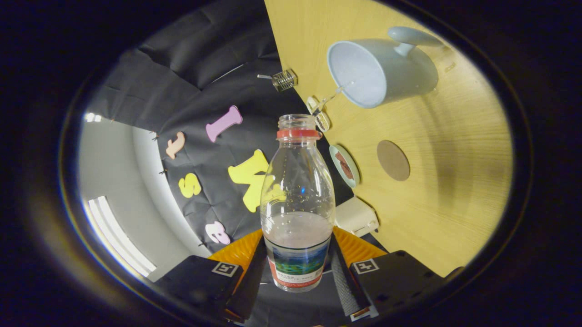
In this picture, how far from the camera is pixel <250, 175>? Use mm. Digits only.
877

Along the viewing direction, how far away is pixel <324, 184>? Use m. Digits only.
0.101

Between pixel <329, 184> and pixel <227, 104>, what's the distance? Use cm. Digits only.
103.9

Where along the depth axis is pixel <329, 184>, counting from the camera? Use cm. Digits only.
10.5

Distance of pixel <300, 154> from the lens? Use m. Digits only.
0.099

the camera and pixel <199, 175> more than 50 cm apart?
Yes.

